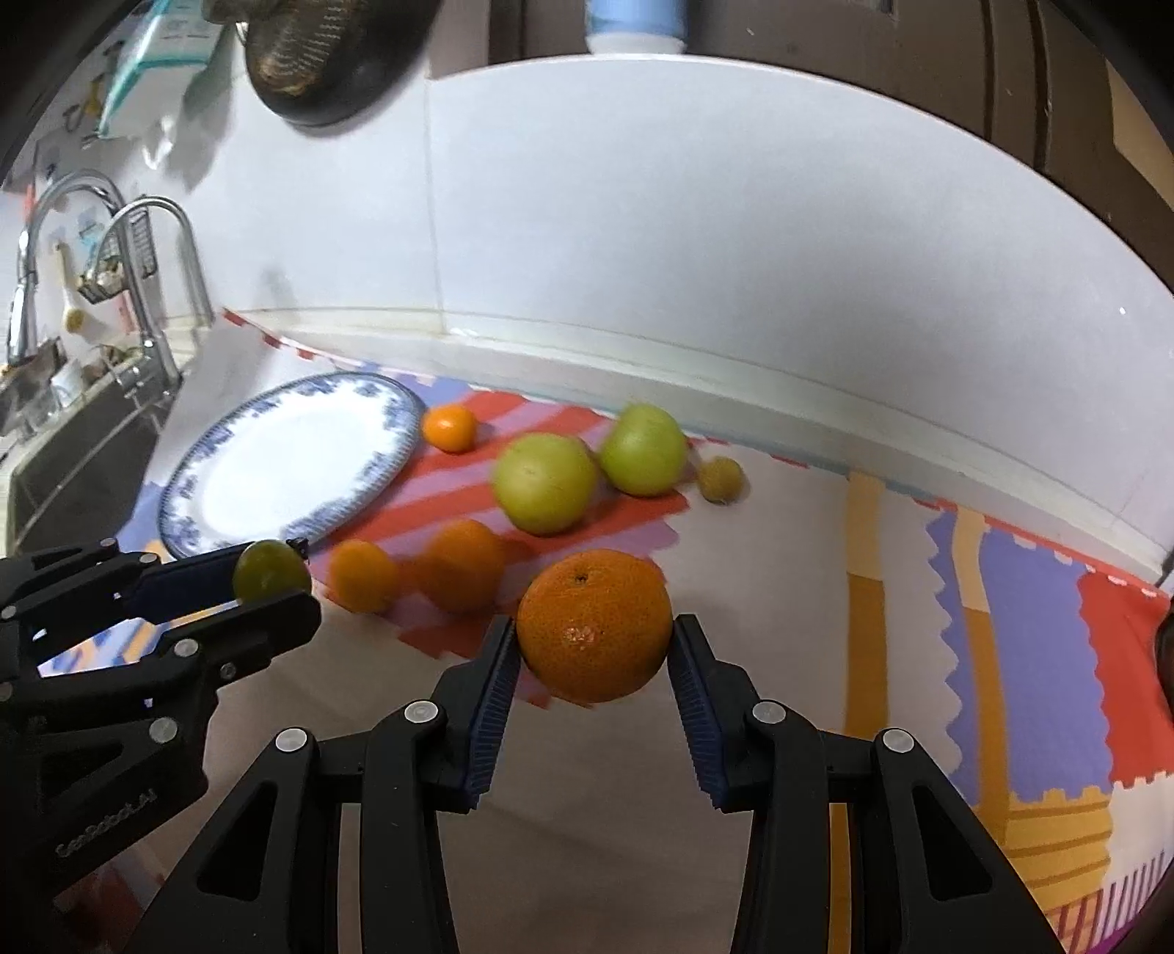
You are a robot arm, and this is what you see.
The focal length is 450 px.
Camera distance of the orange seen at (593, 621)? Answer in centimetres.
Maybe 10 cm.

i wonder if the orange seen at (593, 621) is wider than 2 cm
yes

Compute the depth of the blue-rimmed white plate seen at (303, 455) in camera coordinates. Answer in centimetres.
That's 28 cm.

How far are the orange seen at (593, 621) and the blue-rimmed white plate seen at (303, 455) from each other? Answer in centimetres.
Looks like 28 cm.

